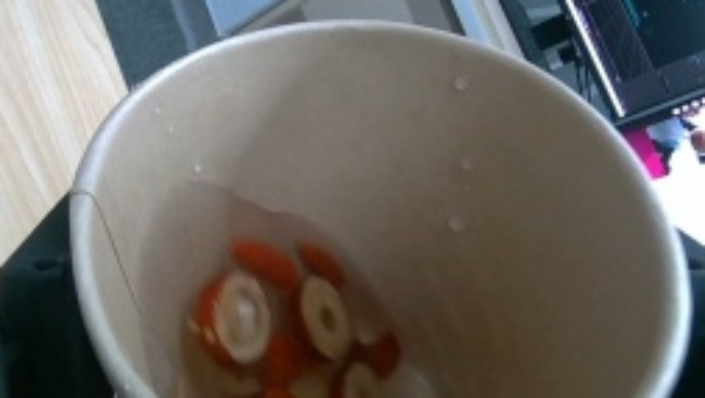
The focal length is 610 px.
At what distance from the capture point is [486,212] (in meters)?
0.110

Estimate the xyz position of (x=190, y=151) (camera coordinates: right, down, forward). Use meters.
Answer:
(-0.026, -0.008, 0.095)

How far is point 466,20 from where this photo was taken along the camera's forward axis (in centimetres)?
134.5

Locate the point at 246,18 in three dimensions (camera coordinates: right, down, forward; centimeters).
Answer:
(-28.4, -48.5, 157.5)

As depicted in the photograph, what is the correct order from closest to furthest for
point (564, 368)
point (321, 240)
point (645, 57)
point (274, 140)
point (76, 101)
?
point (564, 368), point (274, 140), point (321, 240), point (76, 101), point (645, 57)

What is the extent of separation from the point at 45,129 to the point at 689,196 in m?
1.586

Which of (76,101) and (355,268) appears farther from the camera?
(76,101)

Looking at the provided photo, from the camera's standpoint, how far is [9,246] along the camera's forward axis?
1.088ft

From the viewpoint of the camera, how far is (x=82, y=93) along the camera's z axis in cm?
41.9

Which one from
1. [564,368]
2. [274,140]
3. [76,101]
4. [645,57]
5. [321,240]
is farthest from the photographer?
[645,57]

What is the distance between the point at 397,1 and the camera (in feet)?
4.687

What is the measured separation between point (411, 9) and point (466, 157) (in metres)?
1.383

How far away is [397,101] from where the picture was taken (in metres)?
0.111

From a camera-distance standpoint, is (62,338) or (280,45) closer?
(62,338)

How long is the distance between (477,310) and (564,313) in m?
0.026

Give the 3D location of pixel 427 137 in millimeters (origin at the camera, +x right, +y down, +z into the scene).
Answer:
(13, -11, 113)

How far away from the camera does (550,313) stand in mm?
96

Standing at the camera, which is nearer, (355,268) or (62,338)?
(62,338)

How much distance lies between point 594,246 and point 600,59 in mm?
1726

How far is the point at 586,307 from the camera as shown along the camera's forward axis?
8.9cm

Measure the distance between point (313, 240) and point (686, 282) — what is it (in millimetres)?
75

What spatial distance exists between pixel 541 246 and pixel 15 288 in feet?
0.245

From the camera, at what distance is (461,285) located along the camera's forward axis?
0.121m
